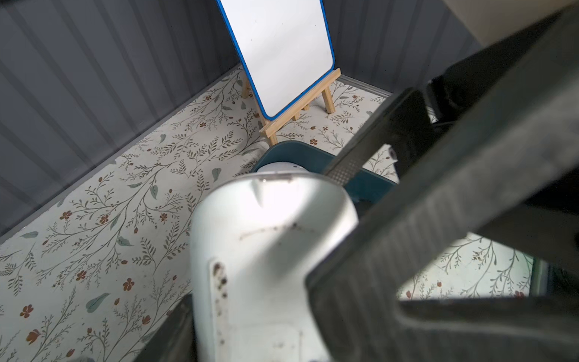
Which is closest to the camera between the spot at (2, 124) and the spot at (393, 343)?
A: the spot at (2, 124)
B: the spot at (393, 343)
B: the spot at (393, 343)
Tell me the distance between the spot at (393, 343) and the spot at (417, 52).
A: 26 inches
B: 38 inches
A: 26 inches
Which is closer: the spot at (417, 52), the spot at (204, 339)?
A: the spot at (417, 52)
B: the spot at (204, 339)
B: the spot at (204, 339)
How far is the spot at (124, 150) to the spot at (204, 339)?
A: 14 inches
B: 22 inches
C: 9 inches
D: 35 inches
B: 22 inches
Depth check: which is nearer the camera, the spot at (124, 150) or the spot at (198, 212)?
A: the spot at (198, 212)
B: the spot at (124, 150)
A: the spot at (198, 212)
